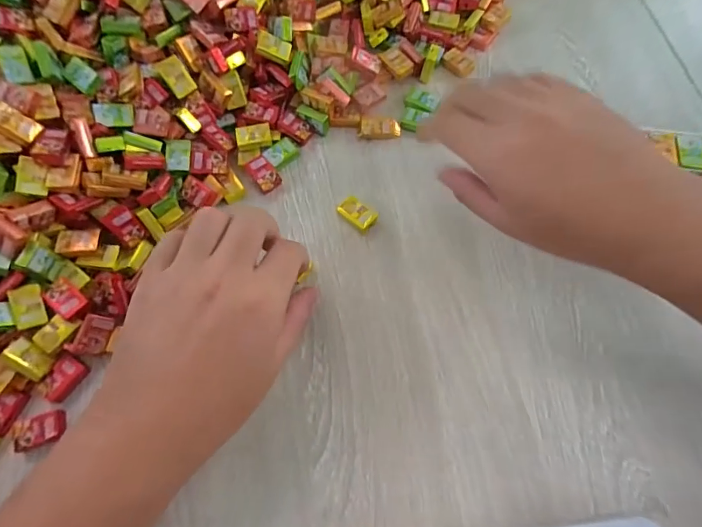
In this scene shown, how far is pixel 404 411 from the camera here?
0.859 feet

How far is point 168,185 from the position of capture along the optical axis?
29.9cm

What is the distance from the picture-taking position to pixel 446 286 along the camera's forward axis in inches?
11.57

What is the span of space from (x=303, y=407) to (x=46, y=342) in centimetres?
16.5

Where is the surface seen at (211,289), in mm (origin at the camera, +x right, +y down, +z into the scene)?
(-70, 13, 212)

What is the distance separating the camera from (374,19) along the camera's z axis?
1.182 ft

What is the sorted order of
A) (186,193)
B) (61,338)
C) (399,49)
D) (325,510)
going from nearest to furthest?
(325,510), (61,338), (186,193), (399,49)

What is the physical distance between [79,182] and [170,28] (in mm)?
143

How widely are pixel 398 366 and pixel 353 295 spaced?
56 mm

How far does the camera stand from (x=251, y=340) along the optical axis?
0.217m

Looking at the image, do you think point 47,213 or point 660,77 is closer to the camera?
point 47,213

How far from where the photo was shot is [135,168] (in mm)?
290

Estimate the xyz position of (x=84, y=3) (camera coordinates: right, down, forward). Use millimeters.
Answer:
(-196, -191, 311)

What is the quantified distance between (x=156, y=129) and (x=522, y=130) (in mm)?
245

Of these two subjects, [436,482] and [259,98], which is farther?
[259,98]

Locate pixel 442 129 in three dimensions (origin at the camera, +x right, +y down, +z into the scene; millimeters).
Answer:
(54, -80, 253)

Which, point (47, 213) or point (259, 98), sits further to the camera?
point (259, 98)

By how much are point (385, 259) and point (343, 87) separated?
0.471 feet

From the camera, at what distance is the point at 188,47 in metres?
0.329

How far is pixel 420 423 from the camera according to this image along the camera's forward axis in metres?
0.260

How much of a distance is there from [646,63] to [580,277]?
230 millimetres

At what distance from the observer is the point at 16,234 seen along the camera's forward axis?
10.09 inches

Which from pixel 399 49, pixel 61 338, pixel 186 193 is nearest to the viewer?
pixel 61 338
